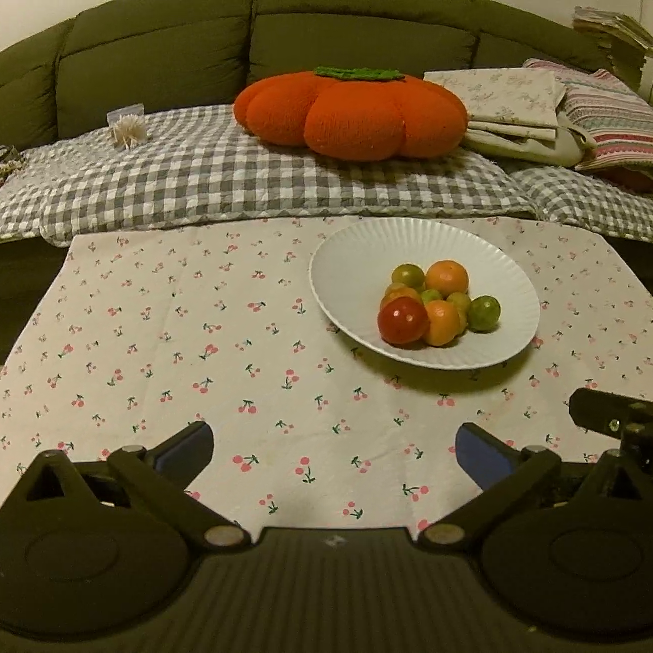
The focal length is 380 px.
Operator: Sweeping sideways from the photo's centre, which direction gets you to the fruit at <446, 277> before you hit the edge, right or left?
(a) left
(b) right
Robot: (b)
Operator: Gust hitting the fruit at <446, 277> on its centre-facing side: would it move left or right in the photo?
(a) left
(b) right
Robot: (b)
